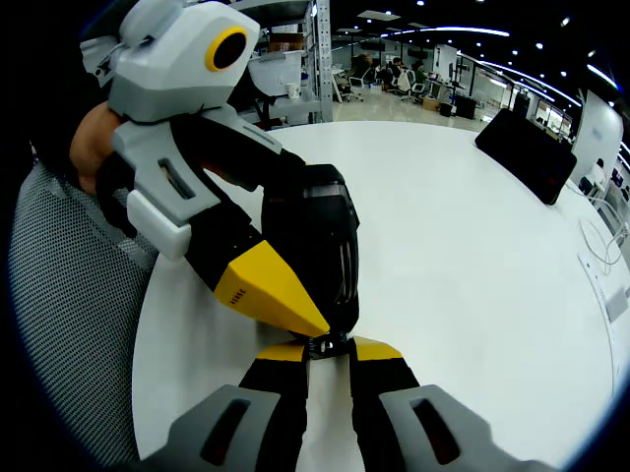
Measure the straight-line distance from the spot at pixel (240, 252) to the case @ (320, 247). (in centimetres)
3.1 cm
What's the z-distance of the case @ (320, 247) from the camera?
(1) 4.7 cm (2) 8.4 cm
(2)
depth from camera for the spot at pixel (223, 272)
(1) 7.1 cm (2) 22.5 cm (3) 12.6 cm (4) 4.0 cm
(1)
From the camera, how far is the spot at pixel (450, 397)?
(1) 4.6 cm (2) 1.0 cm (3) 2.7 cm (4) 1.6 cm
(1)
